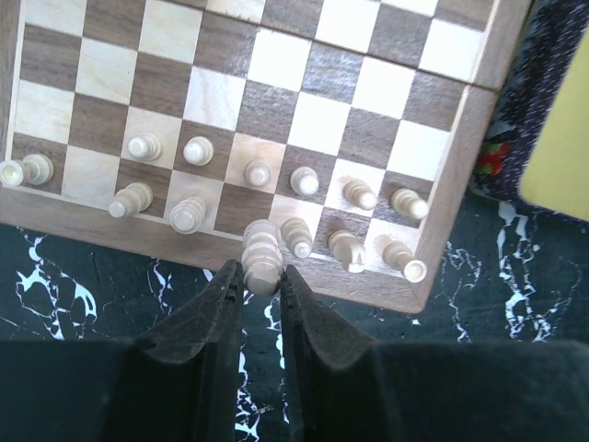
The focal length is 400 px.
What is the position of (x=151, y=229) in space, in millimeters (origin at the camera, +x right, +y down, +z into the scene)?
(-86, 5, 234)

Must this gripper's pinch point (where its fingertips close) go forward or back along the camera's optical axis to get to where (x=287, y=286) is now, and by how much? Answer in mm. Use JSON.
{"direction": "back", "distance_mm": 33}

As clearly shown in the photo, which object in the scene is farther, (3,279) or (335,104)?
(3,279)

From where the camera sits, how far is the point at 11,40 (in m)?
0.204

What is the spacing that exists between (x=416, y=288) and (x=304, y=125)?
12.5cm

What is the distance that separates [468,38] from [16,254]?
1.022ft

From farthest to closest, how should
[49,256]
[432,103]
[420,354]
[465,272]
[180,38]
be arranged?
[465,272] > [49,256] > [432,103] > [180,38] > [420,354]

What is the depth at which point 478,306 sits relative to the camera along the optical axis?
29.4cm

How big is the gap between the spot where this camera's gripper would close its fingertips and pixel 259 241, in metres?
0.020

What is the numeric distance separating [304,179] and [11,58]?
173mm

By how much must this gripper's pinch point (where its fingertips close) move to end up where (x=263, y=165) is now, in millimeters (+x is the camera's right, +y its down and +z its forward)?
(-4, -49, 68)

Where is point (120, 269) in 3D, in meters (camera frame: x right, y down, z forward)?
(-0.119, 0.033, 0.262)

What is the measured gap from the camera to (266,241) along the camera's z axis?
0.544ft

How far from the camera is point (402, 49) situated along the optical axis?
227 millimetres

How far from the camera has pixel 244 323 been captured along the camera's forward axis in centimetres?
27.9

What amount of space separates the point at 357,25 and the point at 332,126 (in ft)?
0.183

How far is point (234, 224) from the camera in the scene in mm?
238

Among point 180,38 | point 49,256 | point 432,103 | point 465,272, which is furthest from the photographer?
point 465,272

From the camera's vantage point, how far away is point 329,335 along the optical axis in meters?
0.080

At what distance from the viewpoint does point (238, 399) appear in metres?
0.291

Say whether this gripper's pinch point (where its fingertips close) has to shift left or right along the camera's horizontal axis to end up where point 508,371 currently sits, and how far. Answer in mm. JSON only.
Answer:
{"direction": "right", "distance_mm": 30}

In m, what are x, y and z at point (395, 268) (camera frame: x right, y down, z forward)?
(0.061, 0.029, 0.246)

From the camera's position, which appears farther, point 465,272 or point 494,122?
point 465,272

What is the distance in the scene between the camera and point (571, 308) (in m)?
0.303

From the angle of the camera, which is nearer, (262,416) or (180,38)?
(180,38)

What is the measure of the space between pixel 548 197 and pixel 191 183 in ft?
0.769
